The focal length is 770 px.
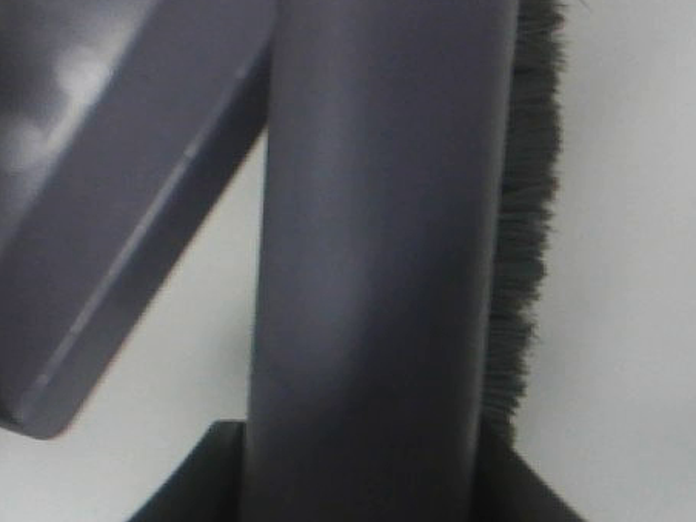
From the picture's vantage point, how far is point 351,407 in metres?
0.09

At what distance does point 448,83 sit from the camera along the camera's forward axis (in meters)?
0.10

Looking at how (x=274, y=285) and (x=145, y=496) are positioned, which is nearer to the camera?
(x=274, y=285)

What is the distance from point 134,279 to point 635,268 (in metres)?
0.11

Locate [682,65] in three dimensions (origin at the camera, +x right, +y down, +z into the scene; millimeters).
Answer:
(73, -43, 171)

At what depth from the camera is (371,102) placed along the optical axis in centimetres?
9.6

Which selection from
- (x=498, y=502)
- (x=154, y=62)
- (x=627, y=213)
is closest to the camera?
(x=498, y=502)

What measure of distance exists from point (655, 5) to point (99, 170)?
123 mm

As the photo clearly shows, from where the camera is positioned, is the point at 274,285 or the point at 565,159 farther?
the point at 565,159

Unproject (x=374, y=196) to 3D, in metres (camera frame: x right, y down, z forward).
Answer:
(0.003, -0.008, 0.096)

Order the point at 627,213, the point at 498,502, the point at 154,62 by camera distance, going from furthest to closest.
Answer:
the point at 627,213 > the point at 154,62 > the point at 498,502

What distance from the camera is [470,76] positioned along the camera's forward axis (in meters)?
0.10

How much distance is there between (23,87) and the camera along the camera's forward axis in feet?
0.50

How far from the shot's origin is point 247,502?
9.9 cm

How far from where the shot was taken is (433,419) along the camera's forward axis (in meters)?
0.10

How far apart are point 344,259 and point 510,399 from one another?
0.10 meters

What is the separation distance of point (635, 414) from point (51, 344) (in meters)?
0.13

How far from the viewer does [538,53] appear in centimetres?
16.7

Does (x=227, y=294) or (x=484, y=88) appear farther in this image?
(x=227, y=294)

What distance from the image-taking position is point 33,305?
0.16 metres

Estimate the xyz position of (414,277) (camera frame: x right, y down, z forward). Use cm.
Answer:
(0.8, 0.2, 9.6)
